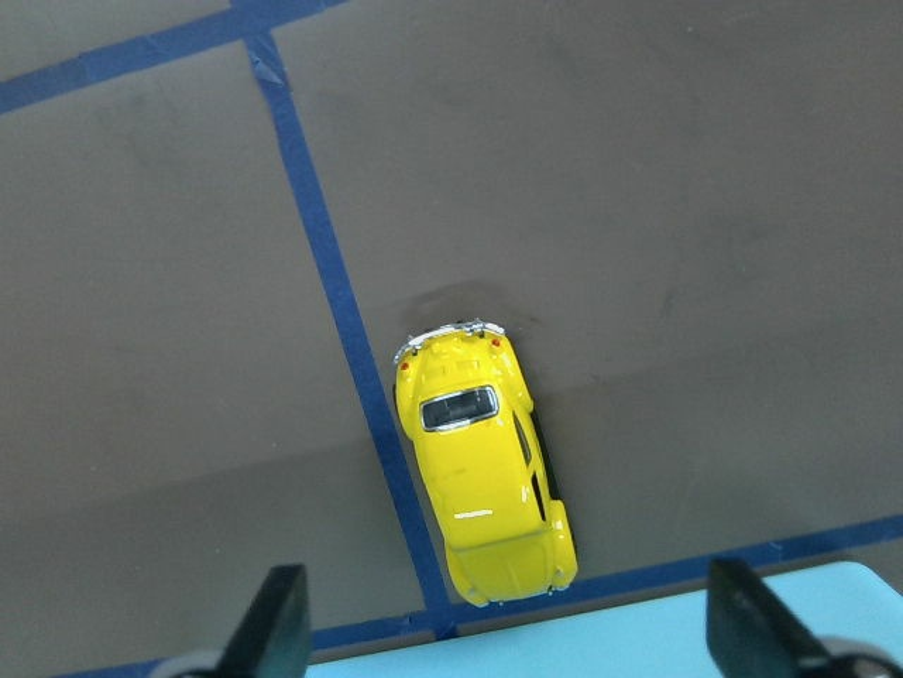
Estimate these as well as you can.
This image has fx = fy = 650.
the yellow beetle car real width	4.0 centimetres
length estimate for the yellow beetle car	9.7 centimetres
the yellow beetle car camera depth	21.1 centimetres
